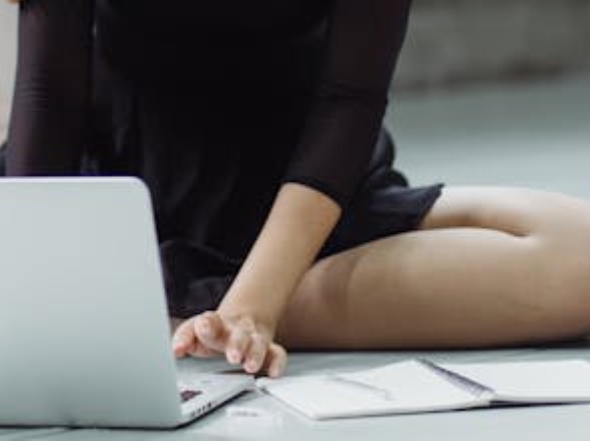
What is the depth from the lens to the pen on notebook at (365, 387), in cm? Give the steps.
Edge pixels: (334, 376), (391, 397)
Physical size parallel to the image plane ≈ 5.3 cm
Size in the image = √((391 − 334)² + (397 − 376)²) = 61 px
Focal length ≈ 3900 px
Distance from the camera = focal length × physical size / size in the image = 3900 × 5.3 / 61 = 338.9 cm
